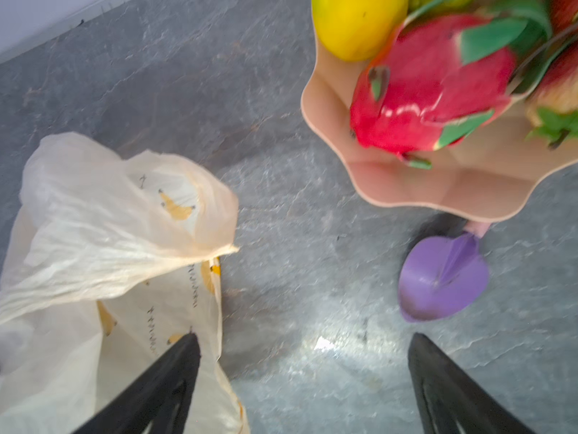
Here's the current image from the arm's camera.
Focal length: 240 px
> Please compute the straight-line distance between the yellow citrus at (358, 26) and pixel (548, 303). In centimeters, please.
29.7cm.
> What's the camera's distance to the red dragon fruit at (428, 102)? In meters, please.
0.164m.
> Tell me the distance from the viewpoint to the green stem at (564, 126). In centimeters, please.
15.6cm.
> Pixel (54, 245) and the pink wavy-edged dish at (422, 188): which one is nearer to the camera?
Pixel (54, 245).
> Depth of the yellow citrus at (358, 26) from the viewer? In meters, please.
0.177m.
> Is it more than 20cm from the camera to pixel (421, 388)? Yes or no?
No.
